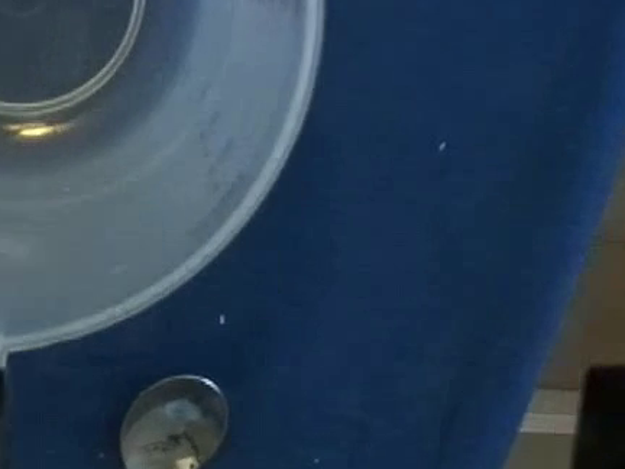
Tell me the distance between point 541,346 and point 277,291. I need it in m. It's about 0.089 meters.
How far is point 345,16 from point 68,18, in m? My estimate is 0.082 meters.
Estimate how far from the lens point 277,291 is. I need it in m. The camera is 0.351 meters from point 277,291.
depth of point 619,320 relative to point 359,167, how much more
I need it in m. Roughly 1.249 meters farther from the camera.
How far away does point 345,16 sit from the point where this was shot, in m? The depth is 0.324 meters.
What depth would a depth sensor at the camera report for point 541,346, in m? The camera is 0.370 meters from point 541,346.
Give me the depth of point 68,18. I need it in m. Somewhere near 0.303 meters.
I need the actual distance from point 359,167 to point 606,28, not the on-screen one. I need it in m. ~0.082 meters
